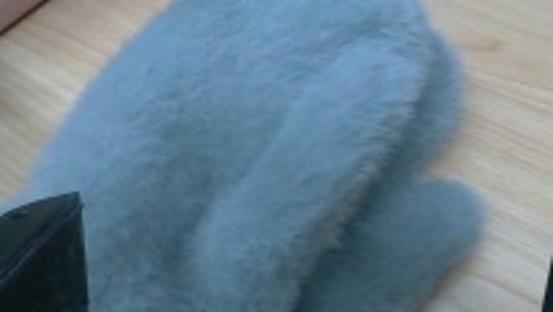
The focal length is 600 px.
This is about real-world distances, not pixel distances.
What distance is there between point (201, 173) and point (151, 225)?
20mm

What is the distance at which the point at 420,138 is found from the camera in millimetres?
197

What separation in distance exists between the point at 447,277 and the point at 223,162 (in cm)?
8.2

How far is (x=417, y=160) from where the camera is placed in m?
0.194

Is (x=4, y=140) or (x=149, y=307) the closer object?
(x=149, y=307)

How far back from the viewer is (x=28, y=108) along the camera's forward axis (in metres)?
0.256

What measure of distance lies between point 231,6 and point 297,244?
82 millimetres

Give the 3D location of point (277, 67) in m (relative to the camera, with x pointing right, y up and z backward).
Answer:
(0.000, 0.025, -0.175)

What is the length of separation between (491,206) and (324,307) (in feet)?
0.248

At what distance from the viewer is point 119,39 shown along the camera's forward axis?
27.9cm

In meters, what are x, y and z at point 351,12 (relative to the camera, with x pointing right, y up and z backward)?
(0.022, 0.043, -0.184)

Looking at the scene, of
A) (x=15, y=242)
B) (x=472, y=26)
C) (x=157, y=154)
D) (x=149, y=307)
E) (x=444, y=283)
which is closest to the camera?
(x=15, y=242)

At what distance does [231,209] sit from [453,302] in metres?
0.078

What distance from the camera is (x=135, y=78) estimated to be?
0.177 m

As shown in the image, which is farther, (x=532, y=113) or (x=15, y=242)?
(x=532, y=113)

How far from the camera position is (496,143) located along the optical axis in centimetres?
22.0

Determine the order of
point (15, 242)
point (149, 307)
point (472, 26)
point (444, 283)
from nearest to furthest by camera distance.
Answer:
1. point (15, 242)
2. point (149, 307)
3. point (444, 283)
4. point (472, 26)

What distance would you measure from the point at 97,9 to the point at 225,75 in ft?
0.489

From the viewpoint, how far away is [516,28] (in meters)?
0.259

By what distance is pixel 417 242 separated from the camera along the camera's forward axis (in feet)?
0.572

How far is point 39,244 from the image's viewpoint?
0.259 feet

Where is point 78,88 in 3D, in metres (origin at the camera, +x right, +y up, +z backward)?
(-0.087, 0.029, -0.261)

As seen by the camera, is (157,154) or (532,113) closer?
(157,154)
